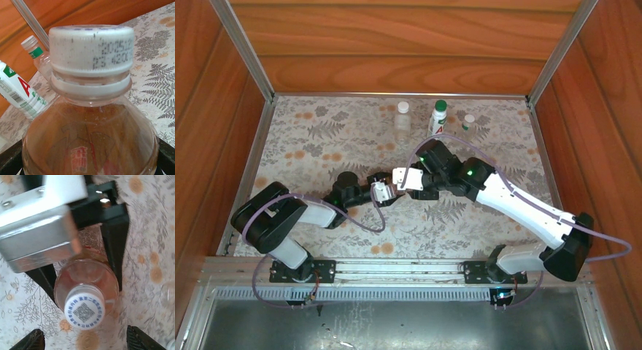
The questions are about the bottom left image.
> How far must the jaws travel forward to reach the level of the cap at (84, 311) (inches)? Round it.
1 inch
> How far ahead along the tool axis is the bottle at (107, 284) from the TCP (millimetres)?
68 millimetres
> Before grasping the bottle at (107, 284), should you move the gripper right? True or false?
true
